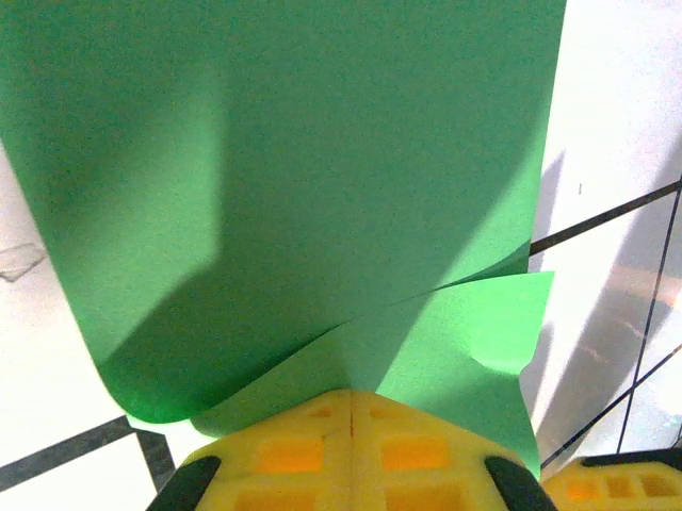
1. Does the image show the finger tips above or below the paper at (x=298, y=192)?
Below
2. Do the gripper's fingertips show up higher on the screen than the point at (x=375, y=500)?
Yes
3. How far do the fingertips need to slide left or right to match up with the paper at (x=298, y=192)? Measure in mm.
Left: 8mm
